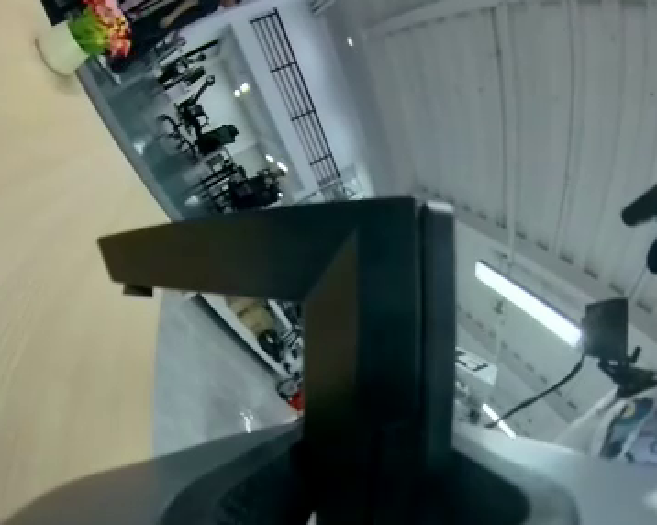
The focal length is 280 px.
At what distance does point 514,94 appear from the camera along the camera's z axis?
1.49 m

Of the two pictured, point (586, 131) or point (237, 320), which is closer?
point (586, 131)

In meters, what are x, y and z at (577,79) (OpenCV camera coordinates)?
(1.329, -1.071, 1.048)

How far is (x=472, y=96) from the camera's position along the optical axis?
5.995 feet

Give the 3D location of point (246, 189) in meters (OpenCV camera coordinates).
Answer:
(-1.365, -1.216, 4.570)

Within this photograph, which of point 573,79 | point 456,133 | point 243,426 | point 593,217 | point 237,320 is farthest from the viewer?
point 237,320

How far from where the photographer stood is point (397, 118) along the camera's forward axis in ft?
9.08

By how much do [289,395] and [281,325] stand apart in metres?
0.86

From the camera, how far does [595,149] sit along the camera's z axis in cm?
114.9

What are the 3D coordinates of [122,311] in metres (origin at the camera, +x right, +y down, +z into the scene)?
(-0.301, 0.064, 0.356)

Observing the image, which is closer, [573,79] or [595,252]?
[573,79]

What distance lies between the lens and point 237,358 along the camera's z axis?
2599mm

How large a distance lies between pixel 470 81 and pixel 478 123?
337mm

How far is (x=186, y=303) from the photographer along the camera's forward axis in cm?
226.3

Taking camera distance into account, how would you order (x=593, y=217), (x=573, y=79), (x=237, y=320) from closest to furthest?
(x=573, y=79)
(x=593, y=217)
(x=237, y=320)

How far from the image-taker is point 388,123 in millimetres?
2796

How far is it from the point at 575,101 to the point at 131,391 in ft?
7.03

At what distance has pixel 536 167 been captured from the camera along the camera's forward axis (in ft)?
5.33

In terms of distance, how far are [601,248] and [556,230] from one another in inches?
14.45

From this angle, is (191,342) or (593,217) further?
(191,342)

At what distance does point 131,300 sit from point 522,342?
3.49 m

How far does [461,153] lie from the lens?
228.1 centimetres

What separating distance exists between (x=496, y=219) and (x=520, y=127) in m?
0.91
